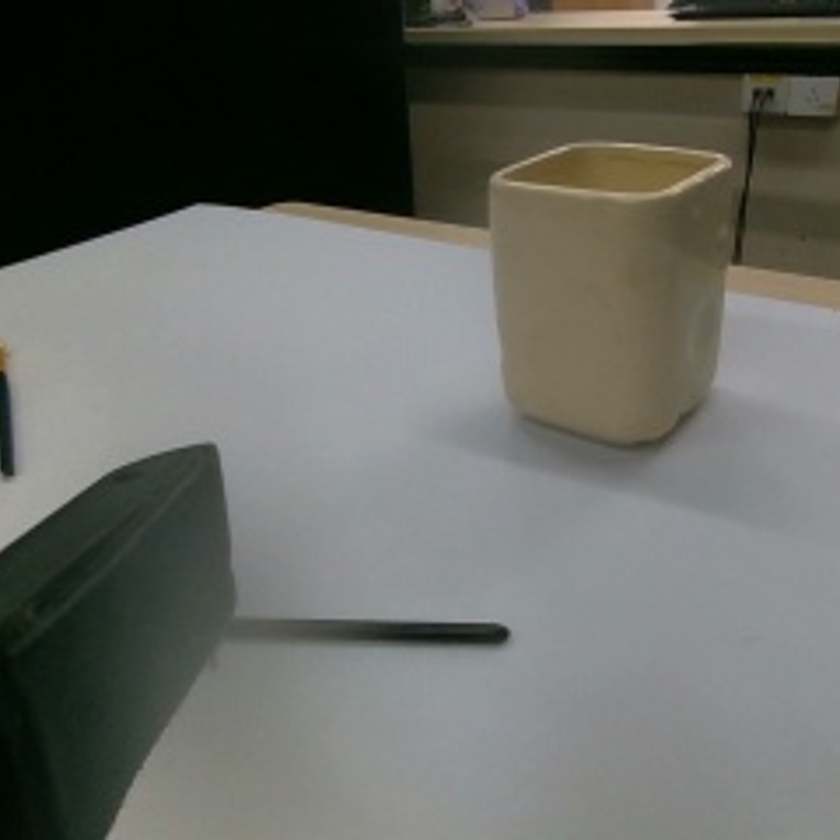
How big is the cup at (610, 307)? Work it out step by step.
Real span ≈ 13.6 cm
Opposite edges: (610, 145), (610, 442)
Span in the image = 442 - 145 = 297 px
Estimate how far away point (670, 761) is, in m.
0.199
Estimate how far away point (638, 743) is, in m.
0.204
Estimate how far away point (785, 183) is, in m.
1.459
